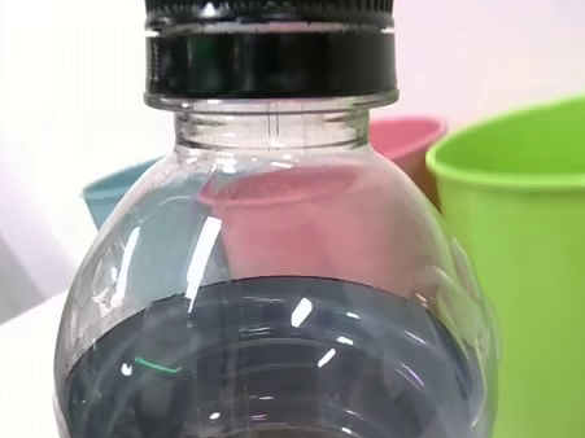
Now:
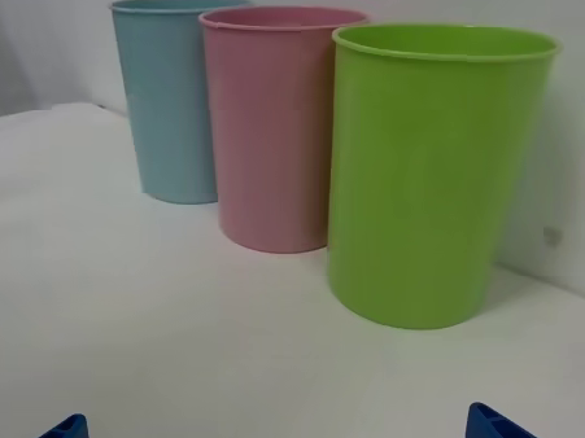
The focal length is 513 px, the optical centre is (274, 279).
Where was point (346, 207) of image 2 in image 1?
[524, 434]
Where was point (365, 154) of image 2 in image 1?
[555, 355]
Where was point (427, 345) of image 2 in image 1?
out of view
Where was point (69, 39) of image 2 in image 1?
[55, 227]
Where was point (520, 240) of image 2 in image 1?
out of view
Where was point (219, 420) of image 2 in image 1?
out of view
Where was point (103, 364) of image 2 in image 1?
out of view
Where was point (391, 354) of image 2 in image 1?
out of view
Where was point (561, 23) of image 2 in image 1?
out of view
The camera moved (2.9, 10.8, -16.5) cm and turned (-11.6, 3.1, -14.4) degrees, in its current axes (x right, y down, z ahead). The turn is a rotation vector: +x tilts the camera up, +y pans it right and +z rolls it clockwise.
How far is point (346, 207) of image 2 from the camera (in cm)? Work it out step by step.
Match in image 1: (524, 434)
Lens distortion: small
Corrected for the turn = (524, 434) rotated by (11.6, -3.1, 14.4) degrees = (449, 374)
Shift in y = 374 − 207 = 167 px
Pixels from centre = 374 − 279 = 95 px
Depth = (focal length × move down − pixels from centre × move ahead) ÷ shift = (513 × 10.8 − 95 × (-16.5)) ÷ 167 = (5540.4 − (-1567.5)) ÷ 167 = 7107.9 ÷ 167 = 42.6 cm
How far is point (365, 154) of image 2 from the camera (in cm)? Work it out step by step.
Match in image 1: (555, 355)
Lens distortion: small
Corrected for the turn = (555, 355) rotated by (11.6, -3.1, 14.4) degrees = (501, 312)
Shift in y = 312 − 154 = 158 px
Pixels from centre = 312 − 279 = 33 px
Depth = (focal length × move down − pixels from centre × move ahead) ÷ shift = (513 × 10.8 − 33 × (-16.5)) ÷ 158 = (5540.4 − (-544.5)) ÷ 158 = 6084.9 ÷ 158 = 38.5 cm
